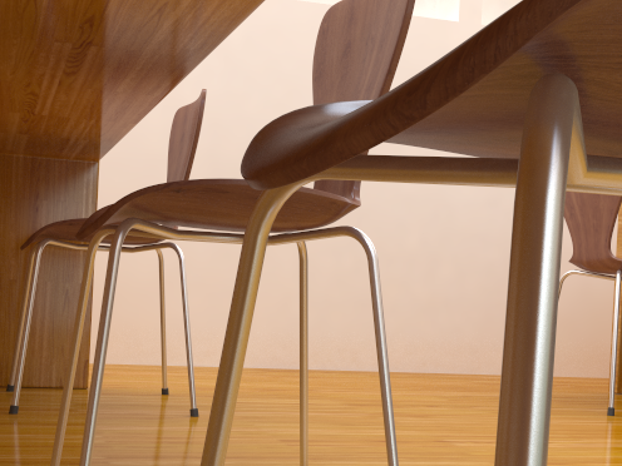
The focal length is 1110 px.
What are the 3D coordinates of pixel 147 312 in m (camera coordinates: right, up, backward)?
(-0.52, -0.25, -3.52)

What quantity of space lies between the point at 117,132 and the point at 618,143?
5.88 feet

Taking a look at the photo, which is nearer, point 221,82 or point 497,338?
point 221,82

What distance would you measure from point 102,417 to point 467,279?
189 centimetres

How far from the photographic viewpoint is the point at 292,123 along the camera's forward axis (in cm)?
53

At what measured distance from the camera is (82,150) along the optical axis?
99.6 inches

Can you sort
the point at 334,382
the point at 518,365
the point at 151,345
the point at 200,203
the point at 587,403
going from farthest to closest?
the point at 151,345 → the point at 334,382 → the point at 587,403 → the point at 200,203 → the point at 518,365

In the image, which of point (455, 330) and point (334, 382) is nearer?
point (334, 382)

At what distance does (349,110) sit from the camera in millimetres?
579

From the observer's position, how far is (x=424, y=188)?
3.79 m

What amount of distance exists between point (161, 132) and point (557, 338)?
5.11 feet

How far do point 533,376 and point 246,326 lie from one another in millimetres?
317

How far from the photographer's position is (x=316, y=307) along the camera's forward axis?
3674mm

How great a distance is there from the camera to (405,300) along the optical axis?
3760 mm

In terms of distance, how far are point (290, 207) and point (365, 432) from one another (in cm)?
103

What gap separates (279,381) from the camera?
10.4 ft

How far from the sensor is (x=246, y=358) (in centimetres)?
360

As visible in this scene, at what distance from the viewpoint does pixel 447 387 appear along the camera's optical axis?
3251 mm

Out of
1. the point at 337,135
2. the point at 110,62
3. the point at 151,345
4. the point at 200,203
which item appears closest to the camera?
the point at 337,135

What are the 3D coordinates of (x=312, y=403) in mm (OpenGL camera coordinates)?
(5, -408, -2635)

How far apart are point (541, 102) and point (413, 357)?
11.6ft

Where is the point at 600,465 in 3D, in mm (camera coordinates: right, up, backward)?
(501, -403, -1892)

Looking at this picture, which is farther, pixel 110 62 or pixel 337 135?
pixel 110 62
